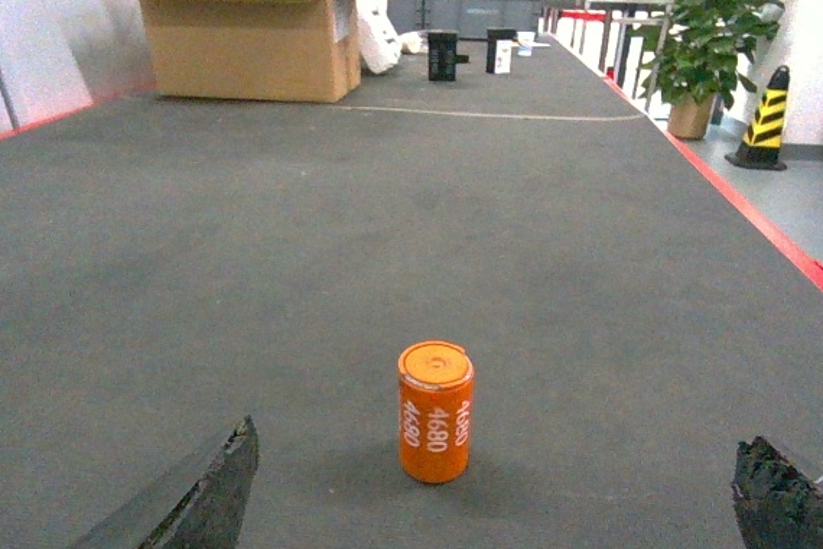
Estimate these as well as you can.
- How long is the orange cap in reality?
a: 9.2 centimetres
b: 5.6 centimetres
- a
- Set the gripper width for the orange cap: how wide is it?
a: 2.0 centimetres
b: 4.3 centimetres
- b
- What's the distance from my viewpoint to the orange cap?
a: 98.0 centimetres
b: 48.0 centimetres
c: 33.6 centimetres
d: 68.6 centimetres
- c
